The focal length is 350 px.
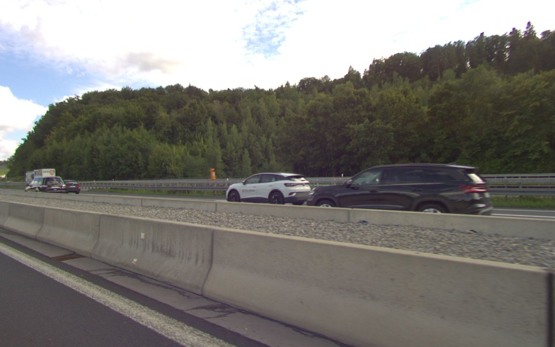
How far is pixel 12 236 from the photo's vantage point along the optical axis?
9589mm

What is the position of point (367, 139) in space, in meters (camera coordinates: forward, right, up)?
(43.88, 10.86, 4.08)

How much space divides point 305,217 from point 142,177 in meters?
75.6

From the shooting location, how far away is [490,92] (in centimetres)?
4205

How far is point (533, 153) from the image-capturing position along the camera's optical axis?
38.6m

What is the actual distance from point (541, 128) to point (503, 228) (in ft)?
139

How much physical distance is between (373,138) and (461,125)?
11.5 m

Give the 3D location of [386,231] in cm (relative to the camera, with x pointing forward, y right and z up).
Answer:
(505, 152, -79)

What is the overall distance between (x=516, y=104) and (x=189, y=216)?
44.4m

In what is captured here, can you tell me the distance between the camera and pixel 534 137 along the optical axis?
128ft

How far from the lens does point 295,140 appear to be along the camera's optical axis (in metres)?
48.8

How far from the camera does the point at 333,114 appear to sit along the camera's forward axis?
47.6 metres

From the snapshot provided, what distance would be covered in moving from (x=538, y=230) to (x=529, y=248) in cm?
85

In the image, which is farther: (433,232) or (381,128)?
(381,128)

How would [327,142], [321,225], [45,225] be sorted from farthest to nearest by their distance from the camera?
[327,142] → [45,225] → [321,225]

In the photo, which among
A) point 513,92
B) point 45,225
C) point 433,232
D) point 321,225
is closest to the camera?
point 433,232

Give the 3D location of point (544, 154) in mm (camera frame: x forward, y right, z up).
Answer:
(38165, 27369, 1901)

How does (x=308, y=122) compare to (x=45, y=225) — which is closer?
(x=45, y=225)

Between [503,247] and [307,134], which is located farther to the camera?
[307,134]

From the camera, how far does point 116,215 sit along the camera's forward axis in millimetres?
8265

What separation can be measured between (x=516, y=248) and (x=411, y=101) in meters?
46.9

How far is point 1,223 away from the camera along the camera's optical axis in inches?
440

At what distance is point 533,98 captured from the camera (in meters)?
39.0
